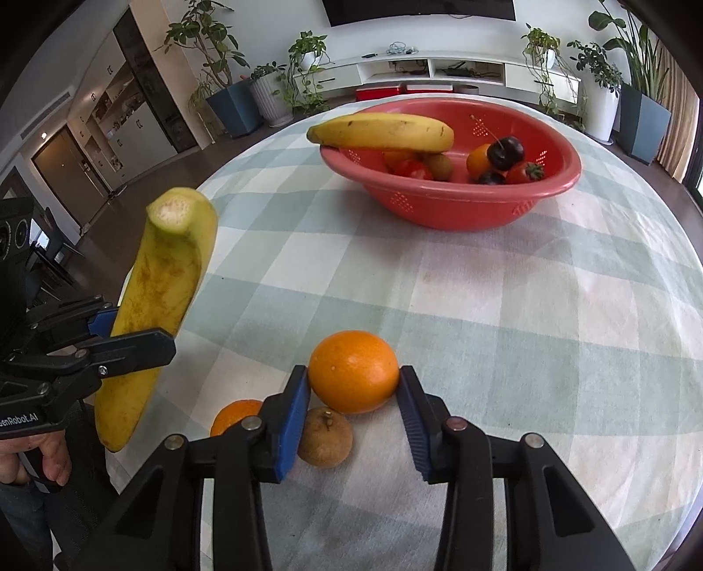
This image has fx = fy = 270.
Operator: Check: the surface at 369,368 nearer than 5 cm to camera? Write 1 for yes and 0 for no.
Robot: 0
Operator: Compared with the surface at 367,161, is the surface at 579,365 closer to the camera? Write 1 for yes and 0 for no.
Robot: 1
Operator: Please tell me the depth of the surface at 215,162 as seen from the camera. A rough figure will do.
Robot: 179 cm
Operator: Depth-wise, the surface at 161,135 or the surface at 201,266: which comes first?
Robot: The surface at 201,266
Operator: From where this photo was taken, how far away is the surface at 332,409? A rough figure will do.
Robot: 11 cm
